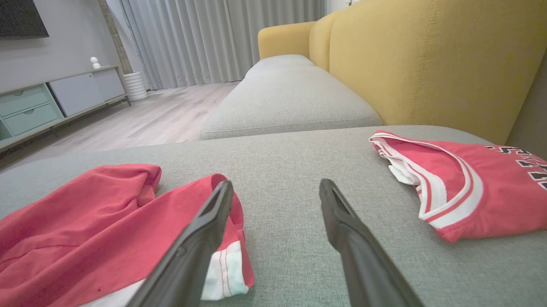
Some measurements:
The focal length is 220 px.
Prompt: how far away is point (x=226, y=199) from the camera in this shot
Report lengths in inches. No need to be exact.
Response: 4

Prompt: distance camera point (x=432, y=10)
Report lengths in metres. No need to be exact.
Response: 0.46

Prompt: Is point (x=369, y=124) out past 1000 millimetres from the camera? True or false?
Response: False.

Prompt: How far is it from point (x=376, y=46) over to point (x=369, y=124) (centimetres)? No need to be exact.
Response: 28

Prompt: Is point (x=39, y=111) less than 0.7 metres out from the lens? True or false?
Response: False.

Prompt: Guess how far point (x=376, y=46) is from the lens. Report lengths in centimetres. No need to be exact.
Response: 70

